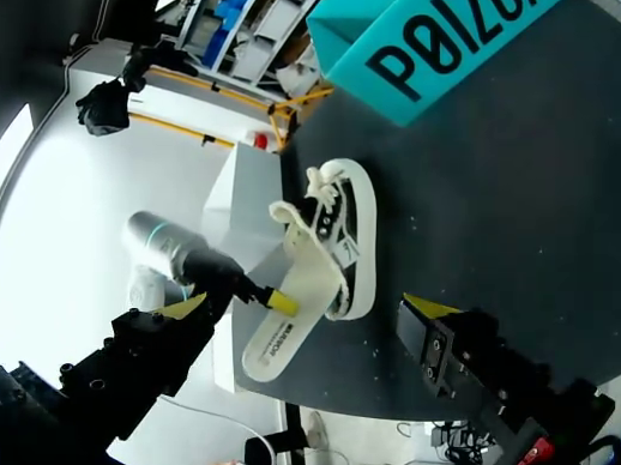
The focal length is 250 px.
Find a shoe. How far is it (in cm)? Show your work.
Position in the image: (336, 215)
Opposite edges: (309, 169), (367, 311)
Size in the image = sqrt((367 - 309)^2 + (311 - 169)^2) = 153 px
Real size: about 23.2 cm
Distance from the camera = focal length * real size / size in the image = 250 * 23.2 / 153 = 37.9 cm
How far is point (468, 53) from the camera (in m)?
0.23
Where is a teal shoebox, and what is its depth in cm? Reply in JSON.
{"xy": [447, 25], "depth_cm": 20.4}
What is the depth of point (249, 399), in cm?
137.2
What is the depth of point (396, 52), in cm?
24.7
